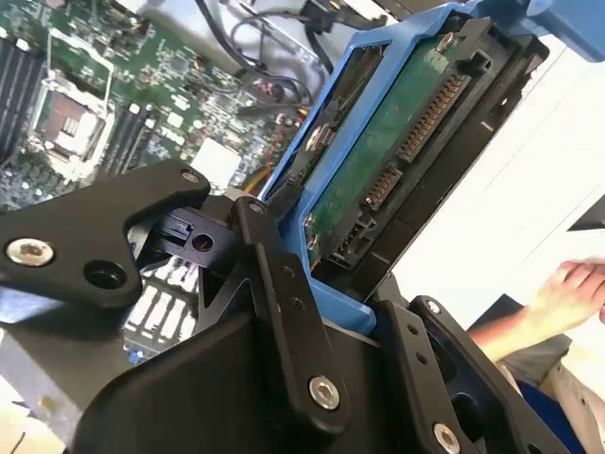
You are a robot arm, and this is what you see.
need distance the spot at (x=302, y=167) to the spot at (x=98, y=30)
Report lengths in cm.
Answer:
Around 35.0 cm.
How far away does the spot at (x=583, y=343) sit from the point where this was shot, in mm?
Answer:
Around 1025 mm.
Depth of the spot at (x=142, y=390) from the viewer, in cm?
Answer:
Looks like 6.0 cm.
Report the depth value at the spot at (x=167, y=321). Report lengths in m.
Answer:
It's about 0.471 m away.
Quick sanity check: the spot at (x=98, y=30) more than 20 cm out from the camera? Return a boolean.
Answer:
true
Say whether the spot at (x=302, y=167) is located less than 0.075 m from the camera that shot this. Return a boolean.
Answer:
false
